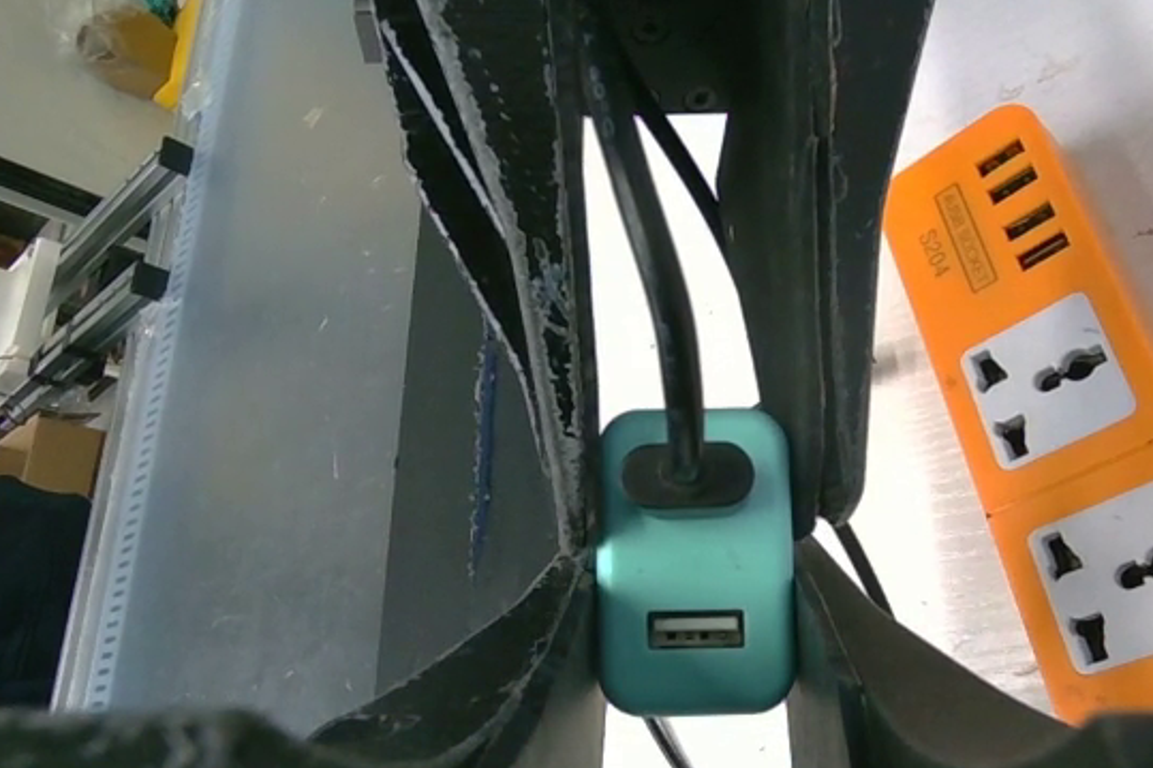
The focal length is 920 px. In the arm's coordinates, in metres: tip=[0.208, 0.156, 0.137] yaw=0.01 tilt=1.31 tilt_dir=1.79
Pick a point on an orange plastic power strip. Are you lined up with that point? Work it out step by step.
Orange plastic power strip: pixel (1085, 501)
Where the gripper would land if it went straight down: (993, 629)
Offset right in the picture ≈ 0.036 m
Offset up in the picture ≈ 0.021 m
Picture right, in the arm's axes = (cos(yaw), sin(yaw)) = (cos(0.01), sin(0.01)) = (1.000, 0.010)
Picture up, in the arm's axes = (-sin(yaw), cos(yaw)) = (-0.010, 1.000)
Move = offset right × picture right + offset up × picture up = 0.036 × (1.000, 0.010) + 0.021 × (-0.010, 1.000) = (0.036, 0.021) m
New position = tip + move = (0.208, 0.156) + (0.036, 0.021) = (0.244, 0.177) m
Distance to move = √(0.036² + 0.021²) = 0.042 m
Lined up (within 0.02 m)? 0.042 ≥ 0.02, so no
